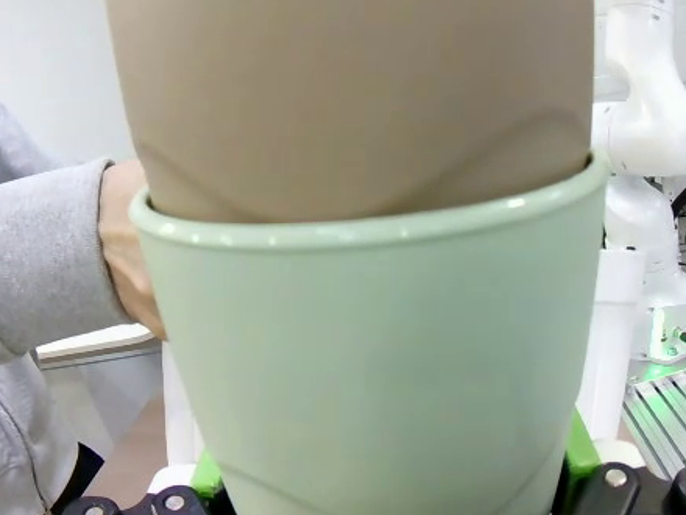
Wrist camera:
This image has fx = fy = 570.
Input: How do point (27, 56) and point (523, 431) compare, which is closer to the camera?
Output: point (523, 431)
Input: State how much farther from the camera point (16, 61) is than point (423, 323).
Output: approximately 1.81 metres
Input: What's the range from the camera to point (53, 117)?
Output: approximately 2.13 metres
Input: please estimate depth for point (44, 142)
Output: approximately 2.04 metres
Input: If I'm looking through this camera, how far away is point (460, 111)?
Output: approximately 0.06 metres
